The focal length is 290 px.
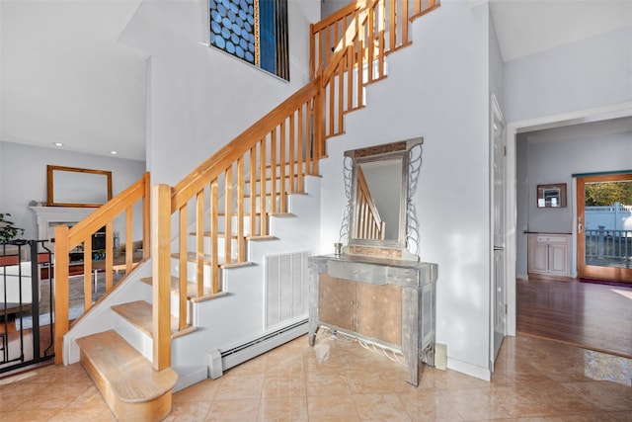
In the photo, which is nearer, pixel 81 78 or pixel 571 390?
pixel 571 390

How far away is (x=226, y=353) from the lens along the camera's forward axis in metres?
2.16

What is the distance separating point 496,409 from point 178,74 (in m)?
3.68

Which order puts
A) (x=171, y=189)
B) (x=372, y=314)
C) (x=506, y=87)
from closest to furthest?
1. (x=171, y=189)
2. (x=372, y=314)
3. (x=506, y=87)

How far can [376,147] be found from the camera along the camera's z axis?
8.58 ft

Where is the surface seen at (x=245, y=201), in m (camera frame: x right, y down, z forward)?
(-0.75, -0.10, 3.03)

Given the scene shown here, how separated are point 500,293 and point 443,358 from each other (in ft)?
2.83

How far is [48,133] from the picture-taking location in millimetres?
5176

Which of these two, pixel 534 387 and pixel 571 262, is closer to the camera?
pixel 534 387

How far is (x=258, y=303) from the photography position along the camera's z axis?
2377 mm

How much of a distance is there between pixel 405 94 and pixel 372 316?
74.3 inches

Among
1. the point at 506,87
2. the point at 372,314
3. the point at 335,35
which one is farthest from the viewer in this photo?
the point at 335,35

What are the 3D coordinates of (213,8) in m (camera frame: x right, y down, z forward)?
(-1.11, -2.20, 3.11)

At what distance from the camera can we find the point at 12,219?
5.63 metres

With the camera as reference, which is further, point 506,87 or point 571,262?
point 571,262

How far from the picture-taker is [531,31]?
235cm

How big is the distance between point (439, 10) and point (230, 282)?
2.73 meters

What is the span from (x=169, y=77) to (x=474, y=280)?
10.5 ft

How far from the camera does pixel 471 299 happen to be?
215 cm

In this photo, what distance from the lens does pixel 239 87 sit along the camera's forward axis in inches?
134

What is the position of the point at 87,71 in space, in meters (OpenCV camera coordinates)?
(-2.43, -1.48, 3.05)

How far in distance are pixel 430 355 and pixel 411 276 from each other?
2.46ft

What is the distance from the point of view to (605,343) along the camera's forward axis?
262cm
